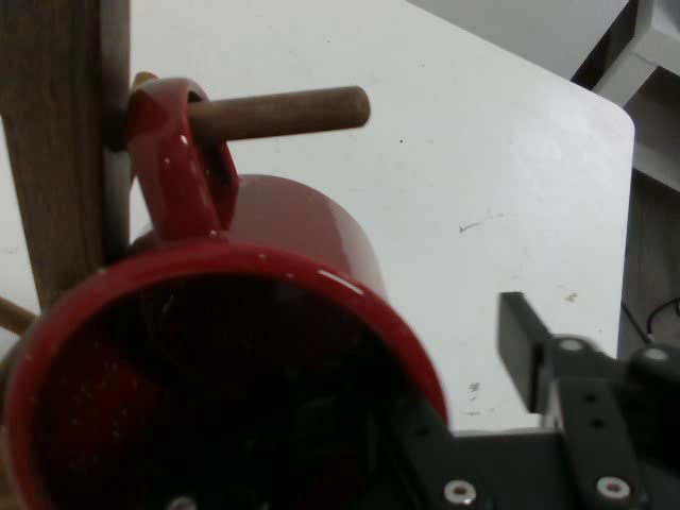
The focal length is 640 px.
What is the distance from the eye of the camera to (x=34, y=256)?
7.04 inches

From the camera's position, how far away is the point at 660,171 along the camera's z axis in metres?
1.194

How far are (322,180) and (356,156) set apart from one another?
1.75 inches

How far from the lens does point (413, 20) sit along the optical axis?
67.0 centimetres

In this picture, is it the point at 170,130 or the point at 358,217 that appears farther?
the point at 358,217

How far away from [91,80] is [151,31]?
1.475ft

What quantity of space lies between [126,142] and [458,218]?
41.9 cm

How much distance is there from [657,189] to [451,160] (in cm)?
112.5

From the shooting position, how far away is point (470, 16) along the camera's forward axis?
3.342 feet

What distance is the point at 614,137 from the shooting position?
2.173ft

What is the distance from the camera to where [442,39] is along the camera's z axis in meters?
0.667

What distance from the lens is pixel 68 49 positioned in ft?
0.434

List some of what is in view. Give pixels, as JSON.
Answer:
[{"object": "red mug", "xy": [224, 351]}]

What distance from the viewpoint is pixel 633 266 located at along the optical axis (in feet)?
4.398

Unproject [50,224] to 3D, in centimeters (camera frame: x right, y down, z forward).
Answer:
(-7.5, -0.8, 16.9)

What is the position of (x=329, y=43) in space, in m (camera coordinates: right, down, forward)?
(-0.010, -0.200, 0.611)

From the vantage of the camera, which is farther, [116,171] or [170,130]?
[116,171]

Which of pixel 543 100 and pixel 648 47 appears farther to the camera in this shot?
pixel 648 47
